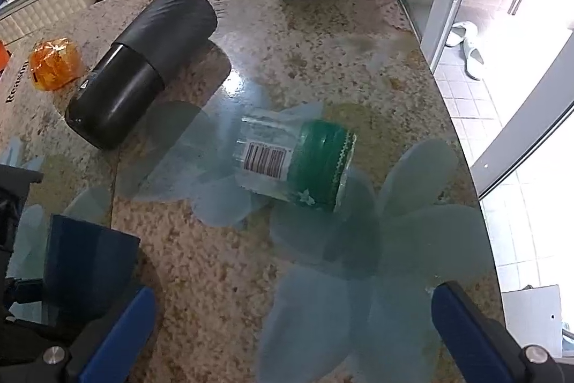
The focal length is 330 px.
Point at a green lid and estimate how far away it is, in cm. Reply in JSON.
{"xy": [323, 151], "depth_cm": 21.1}
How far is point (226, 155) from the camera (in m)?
0.28
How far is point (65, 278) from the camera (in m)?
0.18
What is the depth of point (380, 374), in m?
0.21
